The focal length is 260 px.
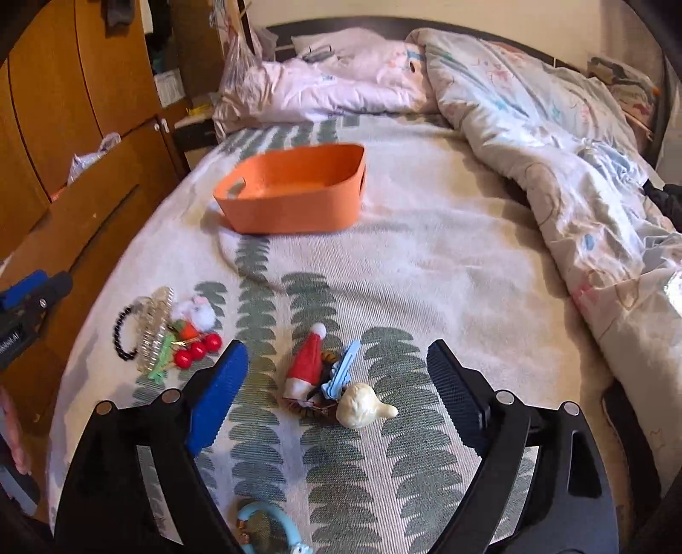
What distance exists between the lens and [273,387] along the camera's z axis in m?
0.209

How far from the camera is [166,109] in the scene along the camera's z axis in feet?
3.550

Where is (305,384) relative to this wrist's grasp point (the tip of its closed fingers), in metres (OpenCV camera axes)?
(-0.023, 0.043, 0.049)

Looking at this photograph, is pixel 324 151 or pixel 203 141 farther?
pixel 203 141

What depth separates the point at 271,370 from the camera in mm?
220

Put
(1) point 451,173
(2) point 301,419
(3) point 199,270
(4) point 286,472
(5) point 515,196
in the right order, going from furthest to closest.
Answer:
(1) point 451,173
(5) point 515,196
(3) point 199,270
(2) point 301,419
(4) point 286,472

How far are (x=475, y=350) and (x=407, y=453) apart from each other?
4.22 inches

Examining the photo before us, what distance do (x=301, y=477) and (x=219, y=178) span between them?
0.507 metres

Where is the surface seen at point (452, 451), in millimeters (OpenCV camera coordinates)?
(82, 125, 142)

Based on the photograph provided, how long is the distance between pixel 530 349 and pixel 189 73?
6.472ft

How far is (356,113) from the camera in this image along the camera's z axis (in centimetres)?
64.7

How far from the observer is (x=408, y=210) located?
33.0 centimetres

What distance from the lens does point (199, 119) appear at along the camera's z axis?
110.3 cm

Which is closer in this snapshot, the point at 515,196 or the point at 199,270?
the point at 199,270

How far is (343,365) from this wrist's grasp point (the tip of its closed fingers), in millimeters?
68

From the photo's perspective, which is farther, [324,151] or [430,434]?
[324,151]

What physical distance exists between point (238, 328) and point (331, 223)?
0.526ft

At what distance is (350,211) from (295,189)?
0.498 feet

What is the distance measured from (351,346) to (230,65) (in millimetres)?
1274

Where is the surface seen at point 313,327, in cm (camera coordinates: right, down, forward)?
(-1.9, 4.5, 21.8)

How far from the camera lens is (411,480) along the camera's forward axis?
133 mm

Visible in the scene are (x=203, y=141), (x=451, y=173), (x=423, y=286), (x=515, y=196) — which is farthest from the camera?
(x=203, y=141)

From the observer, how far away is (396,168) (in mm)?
439

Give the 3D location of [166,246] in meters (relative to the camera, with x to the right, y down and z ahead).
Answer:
(-0.260, -0.041, 0.342)

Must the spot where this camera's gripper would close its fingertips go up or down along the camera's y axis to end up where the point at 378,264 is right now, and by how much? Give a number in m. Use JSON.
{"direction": "up", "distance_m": 0.046}

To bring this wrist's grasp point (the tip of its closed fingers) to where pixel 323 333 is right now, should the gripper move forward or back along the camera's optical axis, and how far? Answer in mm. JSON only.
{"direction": "forward", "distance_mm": 87}

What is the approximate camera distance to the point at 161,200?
1.224 meters
